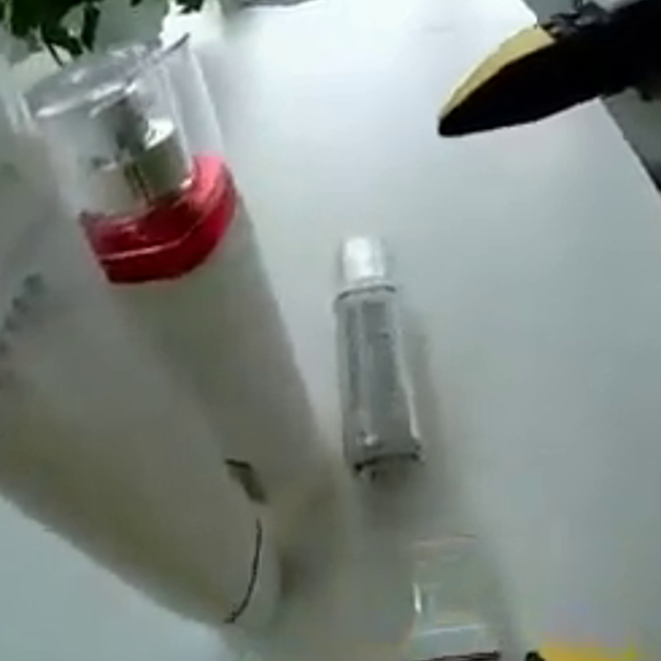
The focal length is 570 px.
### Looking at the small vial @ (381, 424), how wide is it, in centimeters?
2.6

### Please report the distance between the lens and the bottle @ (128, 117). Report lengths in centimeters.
9.7

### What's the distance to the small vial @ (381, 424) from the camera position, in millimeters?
204

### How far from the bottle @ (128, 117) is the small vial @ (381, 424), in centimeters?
13.5

